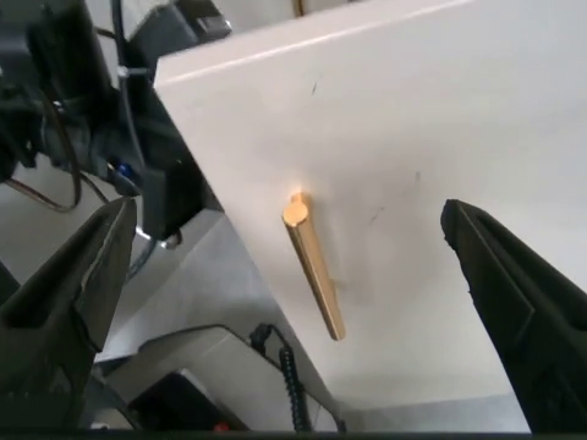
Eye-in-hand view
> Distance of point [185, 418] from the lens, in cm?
It's roughly 58.3 cm from the lens.
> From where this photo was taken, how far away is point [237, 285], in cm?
Depth: 95.9 cm.
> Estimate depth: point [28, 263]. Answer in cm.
I'd say 68.8 cm.
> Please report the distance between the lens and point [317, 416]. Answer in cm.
55.4 cm from the camera.
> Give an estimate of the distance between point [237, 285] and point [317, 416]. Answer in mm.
Looks like 452 mm.
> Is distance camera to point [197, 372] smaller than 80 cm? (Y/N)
Y
